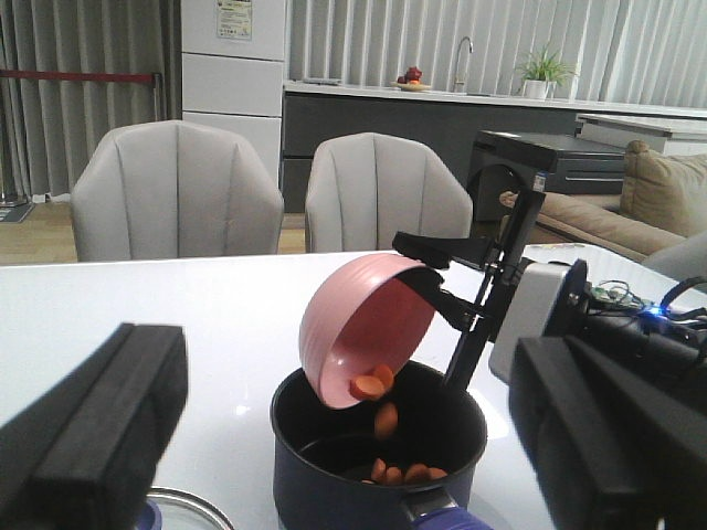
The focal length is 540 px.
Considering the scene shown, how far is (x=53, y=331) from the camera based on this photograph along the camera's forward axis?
674 millimetres

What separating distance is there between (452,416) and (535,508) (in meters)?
0.101

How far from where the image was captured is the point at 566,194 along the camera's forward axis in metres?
2.144

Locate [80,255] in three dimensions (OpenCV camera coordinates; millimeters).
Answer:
(-624, 35, 1241)

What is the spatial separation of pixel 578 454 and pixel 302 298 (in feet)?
2.474

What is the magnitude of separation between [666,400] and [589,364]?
13 mm

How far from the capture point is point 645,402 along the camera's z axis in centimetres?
7.7

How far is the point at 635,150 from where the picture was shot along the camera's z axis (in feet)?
6.461

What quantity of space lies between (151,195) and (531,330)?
47.42 inches

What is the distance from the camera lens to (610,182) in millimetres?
2169

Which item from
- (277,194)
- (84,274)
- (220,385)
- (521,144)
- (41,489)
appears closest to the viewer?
(41,489)

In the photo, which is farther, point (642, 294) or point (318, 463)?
point (642, 294)

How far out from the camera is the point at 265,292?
83.3 centimetres

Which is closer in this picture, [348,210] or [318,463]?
[318,463]

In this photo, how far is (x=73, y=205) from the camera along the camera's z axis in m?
1.204

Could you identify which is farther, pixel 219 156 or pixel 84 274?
pixel 219 156

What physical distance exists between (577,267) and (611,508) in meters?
0.278

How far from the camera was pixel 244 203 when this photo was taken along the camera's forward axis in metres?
1.370

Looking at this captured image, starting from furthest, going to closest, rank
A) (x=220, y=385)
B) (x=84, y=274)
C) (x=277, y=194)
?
(x=277, y=194) → (x=84, y=274) → (x=220, y=385)

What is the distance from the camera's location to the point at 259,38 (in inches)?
121.76

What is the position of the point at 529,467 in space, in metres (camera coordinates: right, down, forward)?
(0.163, 0.212, 0.508)

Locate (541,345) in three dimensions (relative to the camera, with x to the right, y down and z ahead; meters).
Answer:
(0.034, 0.019, 0.098)

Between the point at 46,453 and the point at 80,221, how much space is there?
1.278 m
